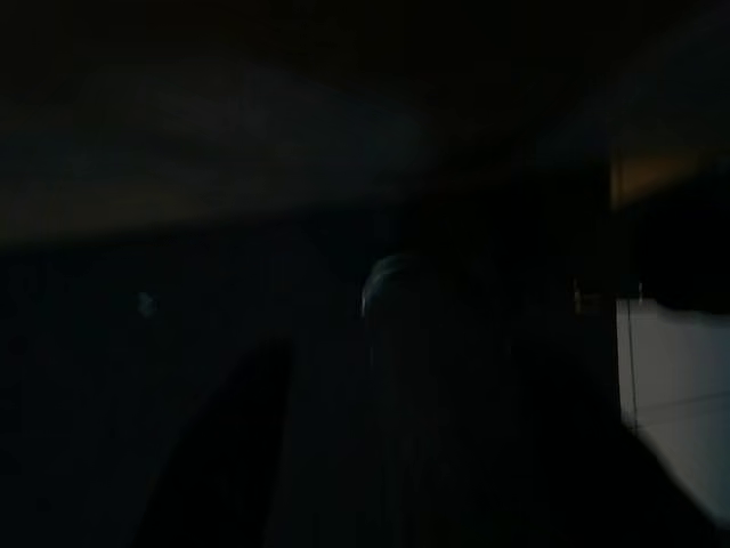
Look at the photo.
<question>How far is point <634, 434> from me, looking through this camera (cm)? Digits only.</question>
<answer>7.9</answer>
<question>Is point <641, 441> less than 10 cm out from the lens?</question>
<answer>Yes.</answer>
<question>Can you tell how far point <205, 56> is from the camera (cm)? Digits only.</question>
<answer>10.8</answer>
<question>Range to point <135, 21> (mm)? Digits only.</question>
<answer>92</answer>
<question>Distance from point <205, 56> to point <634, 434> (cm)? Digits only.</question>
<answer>11.9</answer>
